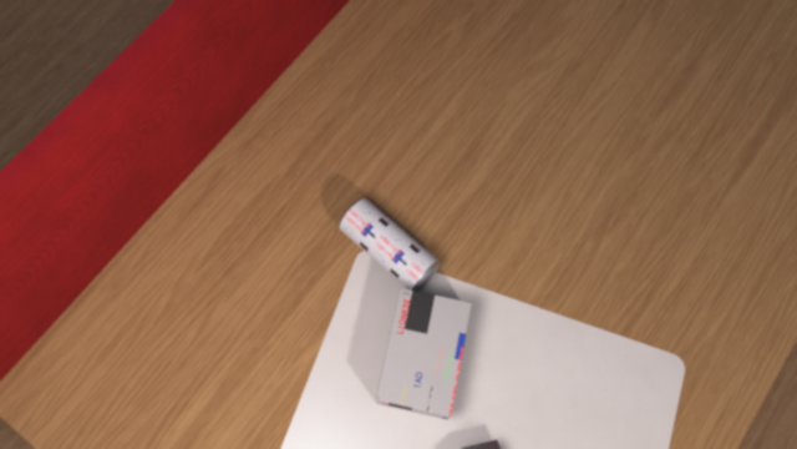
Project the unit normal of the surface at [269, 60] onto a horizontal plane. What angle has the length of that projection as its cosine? 0°.
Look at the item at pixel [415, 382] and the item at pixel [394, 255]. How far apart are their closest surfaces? 0.5 centimetres.
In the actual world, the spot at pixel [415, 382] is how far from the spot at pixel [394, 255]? 15.7 centimetres.
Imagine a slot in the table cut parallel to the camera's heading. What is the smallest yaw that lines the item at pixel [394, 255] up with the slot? 48°.
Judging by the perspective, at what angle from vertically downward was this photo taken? 19°.
